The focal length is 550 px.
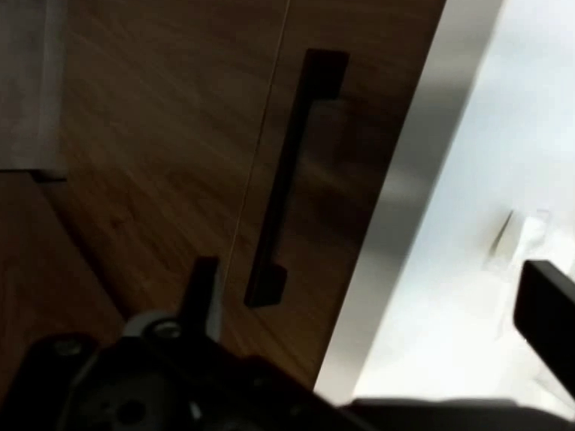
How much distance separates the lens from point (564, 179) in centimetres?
43.9

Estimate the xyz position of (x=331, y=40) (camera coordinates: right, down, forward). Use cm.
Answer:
(3.2, -13.0, 41.2)

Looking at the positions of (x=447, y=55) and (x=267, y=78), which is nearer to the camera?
(x=447, y=55)

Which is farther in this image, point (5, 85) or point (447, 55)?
point (5, 85)

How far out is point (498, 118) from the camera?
0.347m

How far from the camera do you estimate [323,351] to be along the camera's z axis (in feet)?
1.420

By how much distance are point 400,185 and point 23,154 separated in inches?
34.87

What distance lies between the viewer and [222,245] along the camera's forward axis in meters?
0.553

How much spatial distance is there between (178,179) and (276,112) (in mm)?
192

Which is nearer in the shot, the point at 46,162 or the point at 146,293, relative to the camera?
the point at 146,293

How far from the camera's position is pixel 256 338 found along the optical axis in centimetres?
50.8

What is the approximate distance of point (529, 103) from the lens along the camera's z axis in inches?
14.17

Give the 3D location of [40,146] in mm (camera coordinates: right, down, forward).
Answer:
(-472, -131, 1034)

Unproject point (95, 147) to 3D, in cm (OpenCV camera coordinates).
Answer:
(-28.9, -10.2, 81.6)

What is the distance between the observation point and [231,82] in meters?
0.521

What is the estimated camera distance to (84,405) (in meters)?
0.093

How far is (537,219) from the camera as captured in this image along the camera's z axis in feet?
1.399

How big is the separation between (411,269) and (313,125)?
5.45 inches

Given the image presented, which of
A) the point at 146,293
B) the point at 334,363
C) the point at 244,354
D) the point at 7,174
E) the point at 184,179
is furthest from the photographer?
the point at 7,174

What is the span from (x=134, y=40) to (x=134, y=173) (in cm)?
16.6

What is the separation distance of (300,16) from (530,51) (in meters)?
0.179

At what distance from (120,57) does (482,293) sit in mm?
536

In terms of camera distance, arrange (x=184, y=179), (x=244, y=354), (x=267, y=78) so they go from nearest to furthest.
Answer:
(x=267, y=78)
(x=244, y=354)
(x=184, y=179)
